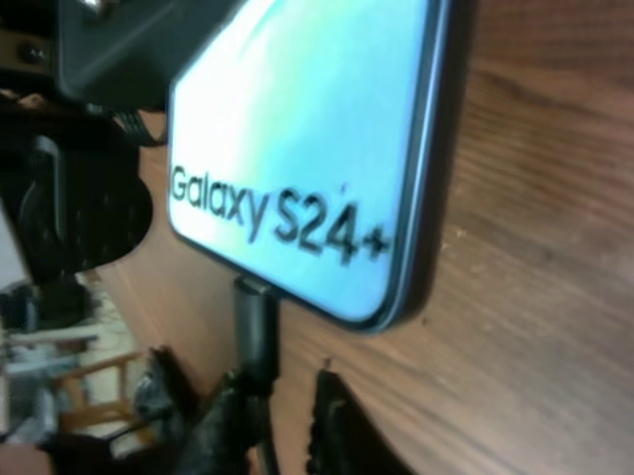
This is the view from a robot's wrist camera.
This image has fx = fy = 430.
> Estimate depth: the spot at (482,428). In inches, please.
8.6 inches
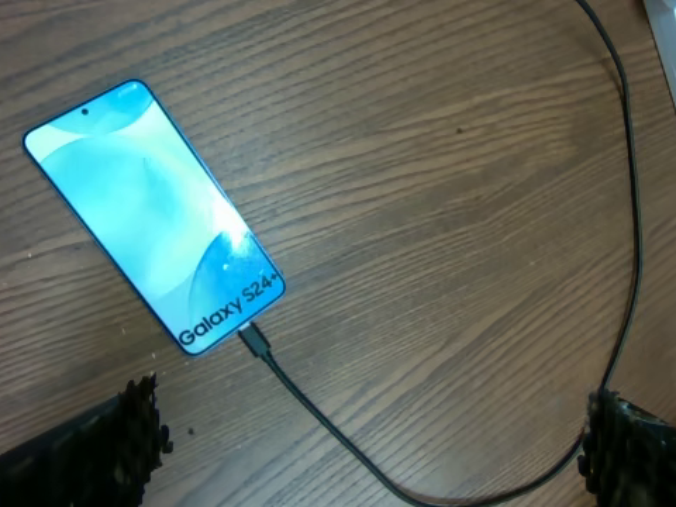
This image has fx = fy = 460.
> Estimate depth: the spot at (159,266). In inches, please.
11.1 inches
